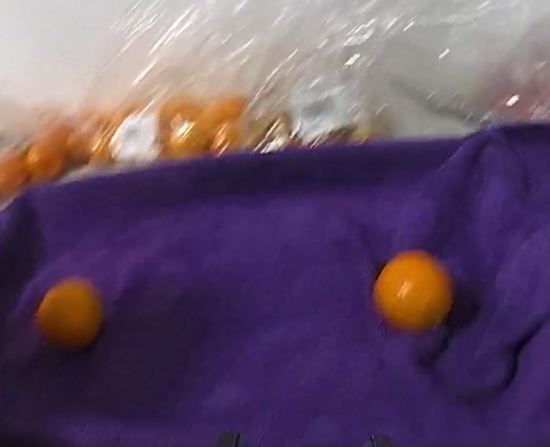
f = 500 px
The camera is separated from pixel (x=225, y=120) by 0.401 metres.
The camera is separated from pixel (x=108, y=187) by 0.336 metres.
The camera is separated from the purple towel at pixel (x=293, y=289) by 0.243 metres.
